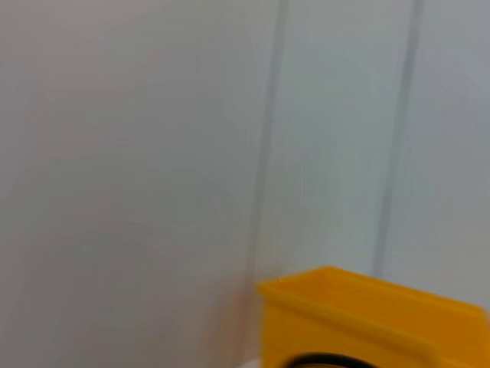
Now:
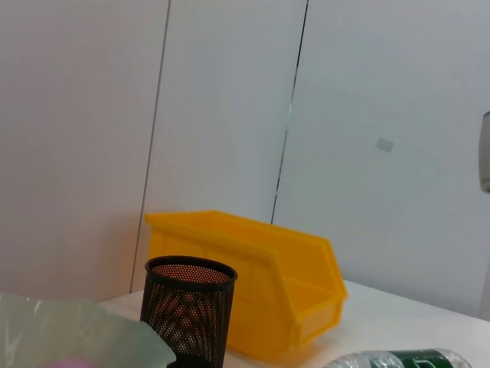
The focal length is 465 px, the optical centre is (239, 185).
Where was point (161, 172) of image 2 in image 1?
[266, 227]
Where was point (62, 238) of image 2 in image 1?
[170, 318]
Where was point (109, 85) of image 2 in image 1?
[212, 141]
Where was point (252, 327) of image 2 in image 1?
out of view
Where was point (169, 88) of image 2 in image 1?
[272, 132]
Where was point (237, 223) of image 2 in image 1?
[357, 282]
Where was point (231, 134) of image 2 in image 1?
[334, 171]
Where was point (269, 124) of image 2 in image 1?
[372, 153]
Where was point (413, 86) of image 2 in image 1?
out of view
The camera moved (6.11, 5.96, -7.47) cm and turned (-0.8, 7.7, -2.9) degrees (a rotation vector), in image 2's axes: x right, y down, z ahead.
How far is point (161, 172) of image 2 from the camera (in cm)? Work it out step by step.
Match in image 1: (266, 227)
Lens distortion: small
With the camera's turn undone = (266, 227) rotated by (0.8, -7.7, 2.9) degrees = (201, 220)
Parallax in y = 220 - 172 = 48 px
Pixels from centre = 220 - 185 = 35 px
Depth = (focal length * move down - pixels from centre * move ahead) / parallax = (465 * 5.96 - 35 * (-7.47)) / 48 = (2771.4 - (-261.45)) / 48 = 3032.85 / 48 = 63.2 cm
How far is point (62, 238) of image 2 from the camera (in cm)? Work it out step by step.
Match in image 1: (170, 318)
Lens distortion: small
With the camera's turn undone = (170, 318) rotated by (0.8, -7.7, 2.9) degrees = (98, 310)
Parallax in y = 310 - 238 = 72 px
Pixels from centre = 310 - 185 = 125 px
Depth = (focal length * move down - pixels from centre * move ahead) / parallax = (465 * 5.96 - 125 * (-7.47)) / 72 = (2771.4 - (-933.75)) / 72 = 3705.15 / 72 = 51.5 cm
